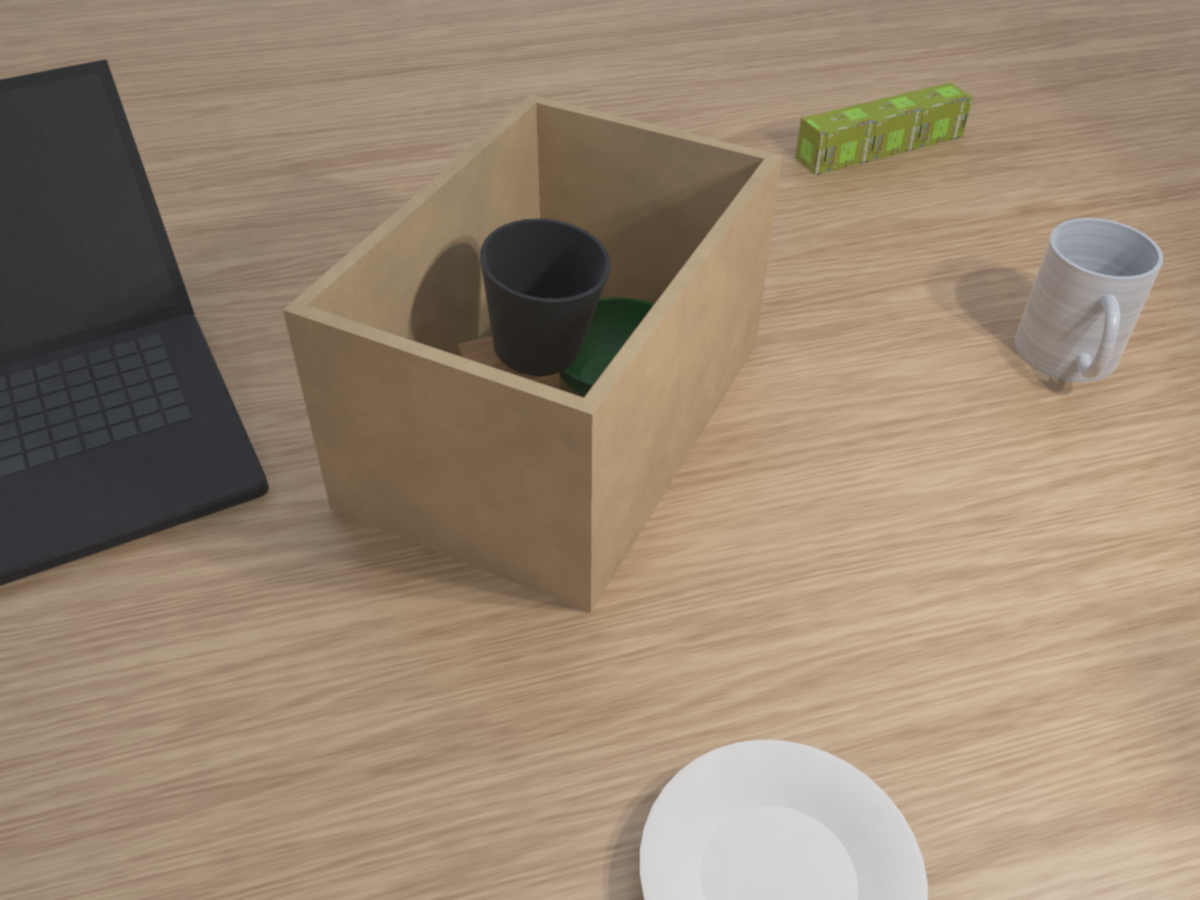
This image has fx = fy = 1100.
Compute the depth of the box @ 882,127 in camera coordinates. I'd say 107.7 centimeters.
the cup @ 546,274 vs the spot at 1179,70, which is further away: The spot at 1179,70 is farther.
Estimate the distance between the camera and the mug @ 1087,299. The camera is 80.9 centimeters from the mug @ 1087,299.
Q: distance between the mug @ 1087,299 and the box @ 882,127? 34.7 centimeters or so.
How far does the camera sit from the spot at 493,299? The spot at 493,299 sits about 72.1 centimeters away.
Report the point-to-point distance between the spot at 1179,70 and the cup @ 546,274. My estimate is 89.8 centimeters.
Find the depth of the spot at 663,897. Somewhere near 55.0 centimeters.
